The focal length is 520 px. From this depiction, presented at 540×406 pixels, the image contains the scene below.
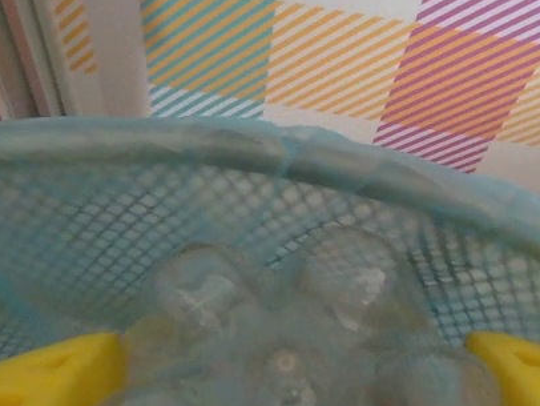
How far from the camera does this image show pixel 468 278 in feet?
0.33

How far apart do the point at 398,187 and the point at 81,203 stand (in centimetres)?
6.3

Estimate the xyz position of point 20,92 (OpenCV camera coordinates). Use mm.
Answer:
(-178, -79, 373)

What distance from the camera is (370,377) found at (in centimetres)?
7.3

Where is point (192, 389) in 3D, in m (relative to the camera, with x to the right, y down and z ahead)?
(-0.010, 0.025, 0.072)

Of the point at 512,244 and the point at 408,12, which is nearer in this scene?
the point at 512,244

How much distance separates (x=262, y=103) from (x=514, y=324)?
307 millimetres

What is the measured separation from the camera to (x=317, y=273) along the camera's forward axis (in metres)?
0.09

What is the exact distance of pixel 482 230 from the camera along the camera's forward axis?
0.09 meters

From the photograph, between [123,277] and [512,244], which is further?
[123,277]

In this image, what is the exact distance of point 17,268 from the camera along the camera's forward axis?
116mm

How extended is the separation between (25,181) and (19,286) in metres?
0.03

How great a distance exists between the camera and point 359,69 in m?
0.35

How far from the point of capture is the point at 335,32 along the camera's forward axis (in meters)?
0.33

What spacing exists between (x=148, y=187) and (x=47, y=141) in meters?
0.02

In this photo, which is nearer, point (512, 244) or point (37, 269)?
point (512, 244)

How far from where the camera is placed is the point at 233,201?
10.6cm
